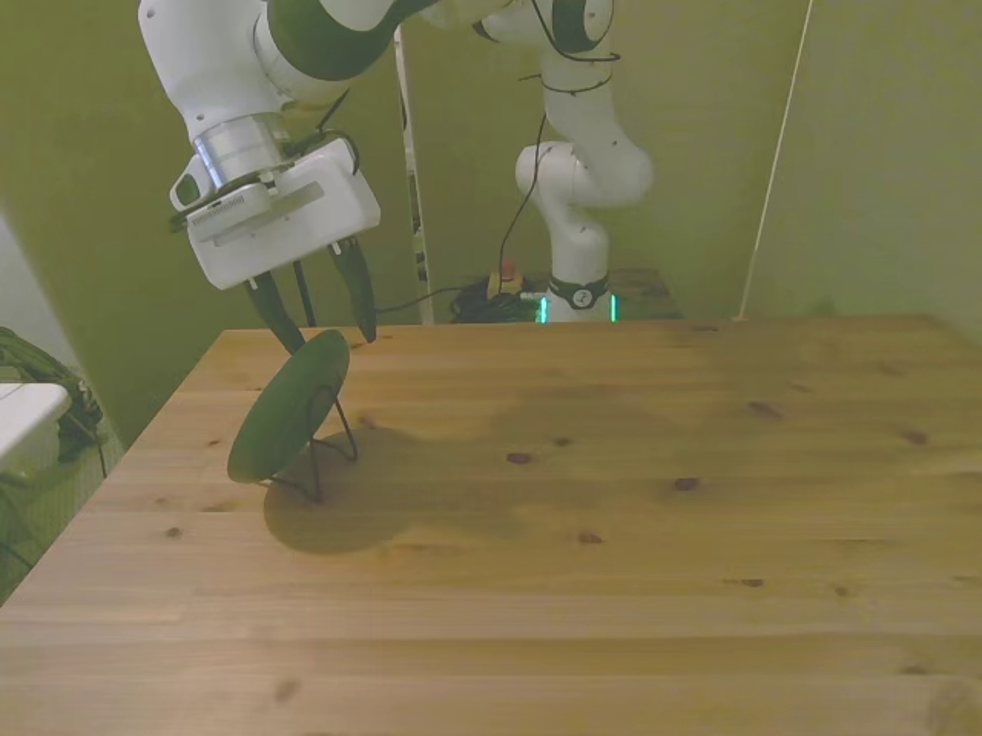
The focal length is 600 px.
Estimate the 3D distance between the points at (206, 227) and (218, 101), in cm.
12.5
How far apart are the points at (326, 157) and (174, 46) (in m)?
0.15
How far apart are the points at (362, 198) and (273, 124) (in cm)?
10.4
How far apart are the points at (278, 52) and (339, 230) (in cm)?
15.7
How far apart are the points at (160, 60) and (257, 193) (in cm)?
12.9
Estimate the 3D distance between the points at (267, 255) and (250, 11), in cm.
22.1
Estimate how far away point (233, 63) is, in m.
0.51
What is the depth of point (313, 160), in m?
0.52
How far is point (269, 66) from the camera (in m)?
0.54
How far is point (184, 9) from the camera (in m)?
0.49
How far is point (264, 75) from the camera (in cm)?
55.0
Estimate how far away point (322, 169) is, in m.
0.52
